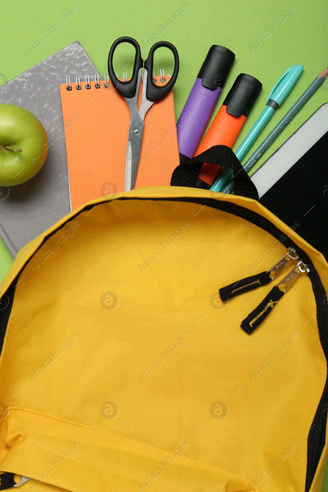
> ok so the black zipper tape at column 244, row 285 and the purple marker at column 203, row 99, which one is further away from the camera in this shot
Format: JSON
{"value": "purple marker"}
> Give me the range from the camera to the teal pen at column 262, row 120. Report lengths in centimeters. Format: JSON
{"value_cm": 40.7}
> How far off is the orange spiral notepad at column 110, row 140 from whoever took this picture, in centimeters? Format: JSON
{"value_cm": 40.6}
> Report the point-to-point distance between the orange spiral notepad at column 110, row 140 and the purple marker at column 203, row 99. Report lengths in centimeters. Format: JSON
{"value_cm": 9.0}
